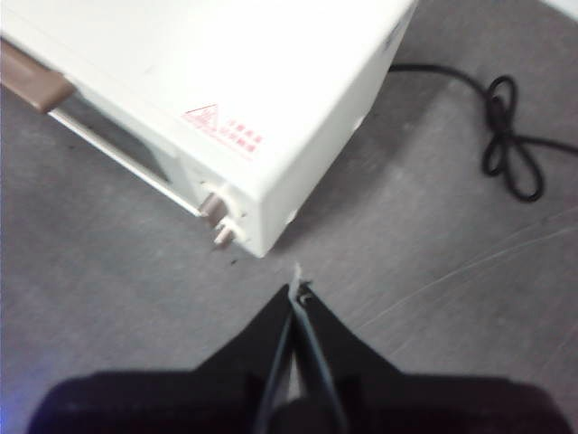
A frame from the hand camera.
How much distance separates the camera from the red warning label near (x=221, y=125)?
Around 23.7 cm.
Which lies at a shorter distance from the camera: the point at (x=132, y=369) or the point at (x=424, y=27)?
That's the point at (x=132, y=369).
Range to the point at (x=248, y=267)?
The camera is 41.8 cm from the point at (x=248, y=267).
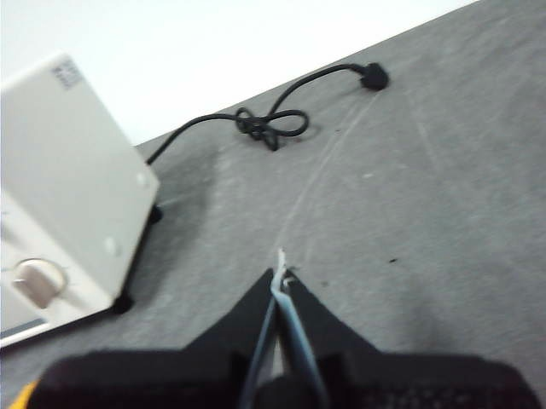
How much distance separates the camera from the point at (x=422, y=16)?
Around 65.9 cm.
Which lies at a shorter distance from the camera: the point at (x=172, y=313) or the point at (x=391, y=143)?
That's the point at (x=172, y=313).
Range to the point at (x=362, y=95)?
The camera is 52.9 cm from the point at (x=362, y=95).
